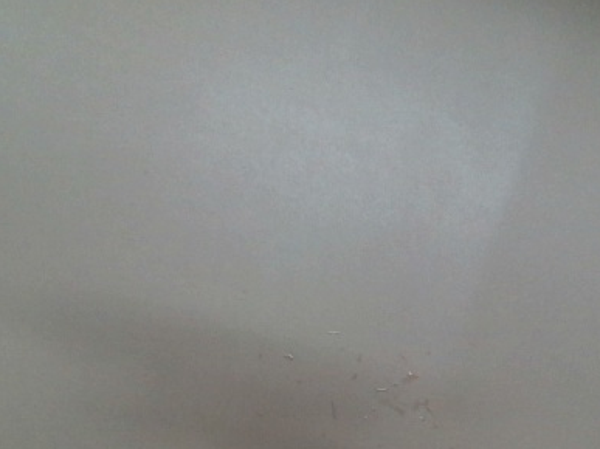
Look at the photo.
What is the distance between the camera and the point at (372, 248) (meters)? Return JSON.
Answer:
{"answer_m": 0.546}
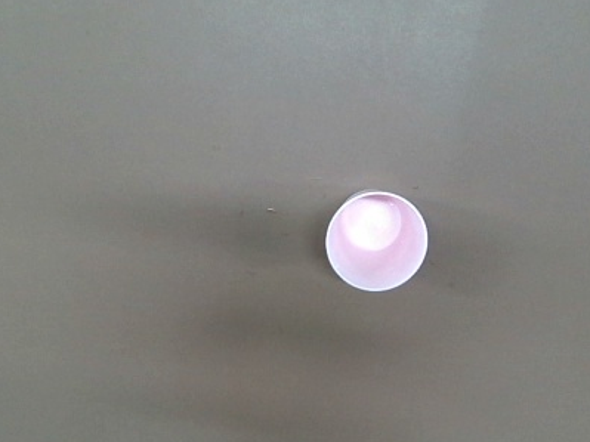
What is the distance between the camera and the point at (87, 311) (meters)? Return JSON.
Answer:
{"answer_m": 0.545}
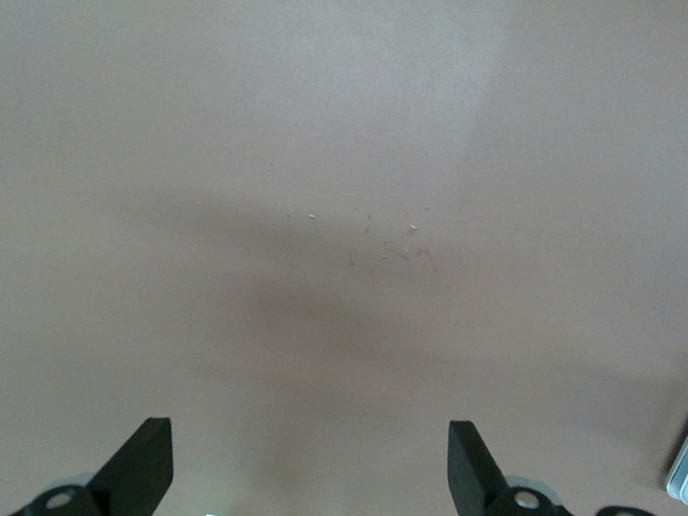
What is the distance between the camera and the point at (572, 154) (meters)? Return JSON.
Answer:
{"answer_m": 0.504}
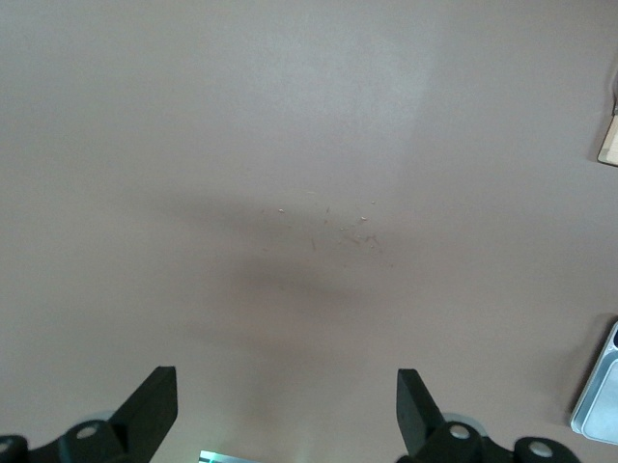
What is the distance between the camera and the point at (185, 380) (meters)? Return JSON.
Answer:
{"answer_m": 0.597}
